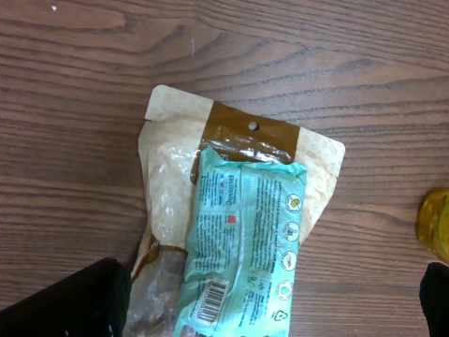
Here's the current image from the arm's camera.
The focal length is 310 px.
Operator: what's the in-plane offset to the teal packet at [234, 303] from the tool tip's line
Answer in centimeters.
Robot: 2 cm left and 9 cm down
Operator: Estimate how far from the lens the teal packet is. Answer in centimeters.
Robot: 20 cm
